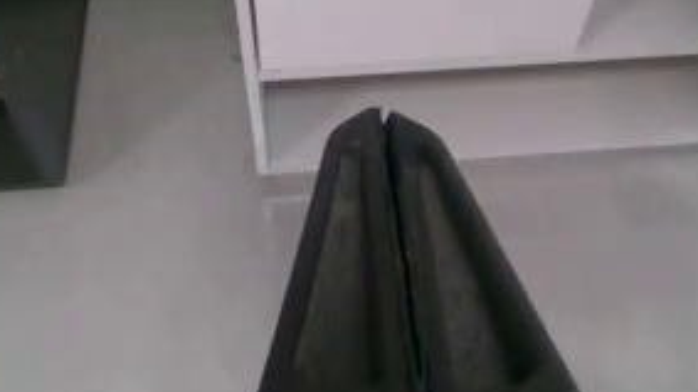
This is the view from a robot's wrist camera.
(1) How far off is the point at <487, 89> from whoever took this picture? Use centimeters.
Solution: 68.2 centimeters
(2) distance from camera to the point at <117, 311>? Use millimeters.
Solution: 599 millimeters
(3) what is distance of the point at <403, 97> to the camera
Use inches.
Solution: 26.8 inches
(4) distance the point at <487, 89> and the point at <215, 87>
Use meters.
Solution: 0.234 meters
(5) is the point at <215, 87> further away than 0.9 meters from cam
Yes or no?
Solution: No
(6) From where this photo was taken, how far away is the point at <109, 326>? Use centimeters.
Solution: 59.4 centimeters
